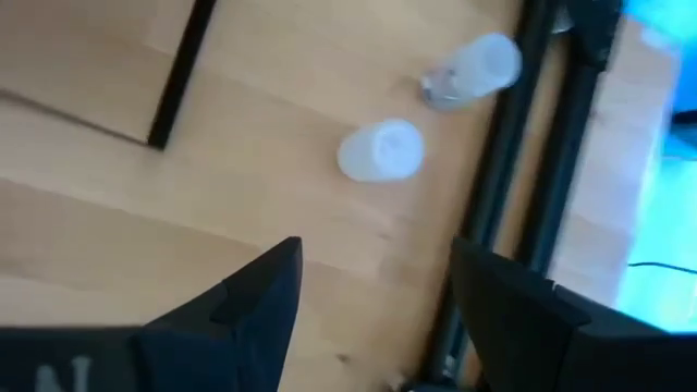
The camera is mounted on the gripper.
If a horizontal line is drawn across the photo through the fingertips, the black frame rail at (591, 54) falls above it.
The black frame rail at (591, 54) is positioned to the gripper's right.
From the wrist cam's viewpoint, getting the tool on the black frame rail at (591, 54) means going up.
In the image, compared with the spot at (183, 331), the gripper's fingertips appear higher.
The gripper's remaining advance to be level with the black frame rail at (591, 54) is 21 centimeters.
